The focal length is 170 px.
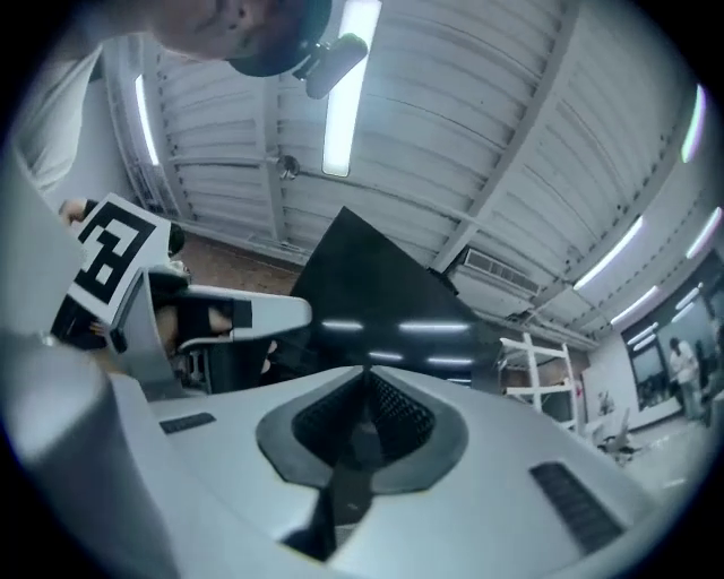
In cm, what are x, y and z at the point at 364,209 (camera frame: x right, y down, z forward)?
(-1.1, -80.5, 172.5)

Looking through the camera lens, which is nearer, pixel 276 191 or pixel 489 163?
pixel 489 163

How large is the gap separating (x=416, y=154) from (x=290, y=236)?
1.854 m

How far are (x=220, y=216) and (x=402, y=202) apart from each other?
267.2 cm

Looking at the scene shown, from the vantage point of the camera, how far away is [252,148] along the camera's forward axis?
1.280 m

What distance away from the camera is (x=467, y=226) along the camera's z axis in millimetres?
1399

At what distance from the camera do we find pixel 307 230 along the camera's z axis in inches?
81.86

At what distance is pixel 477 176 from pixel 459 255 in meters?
0.789

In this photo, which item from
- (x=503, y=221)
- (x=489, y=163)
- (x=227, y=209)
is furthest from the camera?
(x=227, y=209)

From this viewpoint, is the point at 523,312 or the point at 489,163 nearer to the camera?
the point at 489,163

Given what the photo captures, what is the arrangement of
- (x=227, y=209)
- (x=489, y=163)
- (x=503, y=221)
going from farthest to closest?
(x=227, y=209) > (x=503, y=221) > (x=489, y=163)

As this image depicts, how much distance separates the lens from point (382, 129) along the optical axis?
1092mm

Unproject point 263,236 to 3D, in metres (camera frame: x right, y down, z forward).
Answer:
(-1.518, -0.717, 2.249)

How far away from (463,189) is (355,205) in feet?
3.516

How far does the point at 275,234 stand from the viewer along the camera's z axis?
1996 mm

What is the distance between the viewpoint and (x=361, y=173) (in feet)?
4.673

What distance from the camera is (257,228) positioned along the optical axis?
2.162 metres

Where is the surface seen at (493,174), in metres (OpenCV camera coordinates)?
(1.073, -0.931, 1.082)

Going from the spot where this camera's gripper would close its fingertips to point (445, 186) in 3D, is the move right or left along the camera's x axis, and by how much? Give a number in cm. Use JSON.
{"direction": "right", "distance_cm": 73.1}

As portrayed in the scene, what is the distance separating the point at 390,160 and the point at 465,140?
2.129 feet

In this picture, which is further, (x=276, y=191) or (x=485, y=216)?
(x=276, y=191)

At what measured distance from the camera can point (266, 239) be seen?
2.205 meters

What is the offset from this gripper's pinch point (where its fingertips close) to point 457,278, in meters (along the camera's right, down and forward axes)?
(1.021, -0.127, 1.650)

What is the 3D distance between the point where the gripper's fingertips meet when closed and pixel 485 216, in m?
1.699

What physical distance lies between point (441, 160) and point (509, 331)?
8.482 ft

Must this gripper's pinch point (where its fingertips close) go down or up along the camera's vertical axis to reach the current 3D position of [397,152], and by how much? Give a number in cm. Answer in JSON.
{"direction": "up", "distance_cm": 118.5}

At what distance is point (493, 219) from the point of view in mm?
1454
